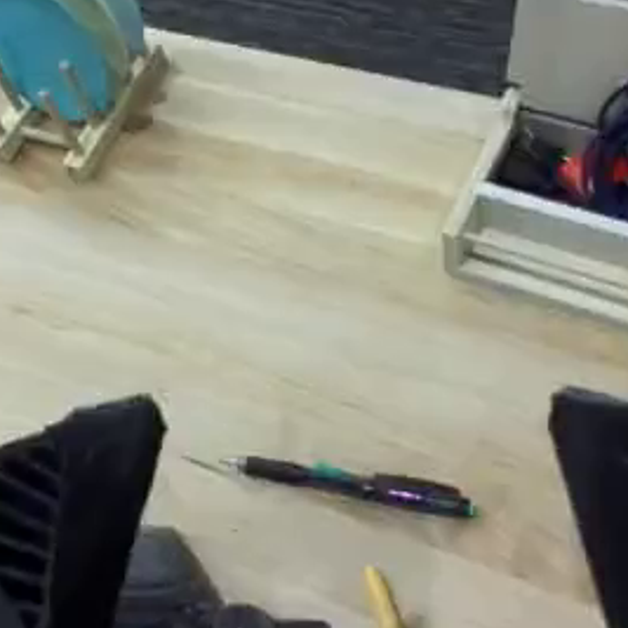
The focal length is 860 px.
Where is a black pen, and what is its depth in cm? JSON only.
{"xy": [417, 495], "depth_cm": 46.1}
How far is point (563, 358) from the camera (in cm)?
50.0
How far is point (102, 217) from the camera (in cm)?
59.8
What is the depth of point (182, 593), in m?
0.42
